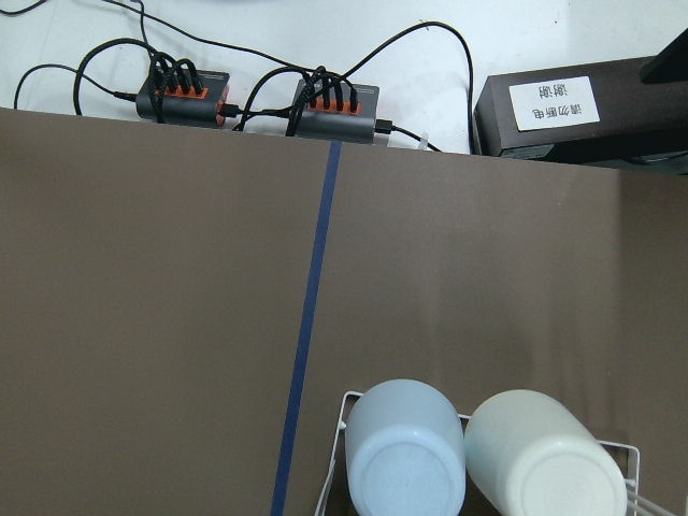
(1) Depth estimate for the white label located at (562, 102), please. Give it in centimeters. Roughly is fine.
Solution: Approximately 49 centimeters
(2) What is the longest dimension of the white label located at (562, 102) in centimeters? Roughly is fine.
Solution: Approximately 8 centimeters
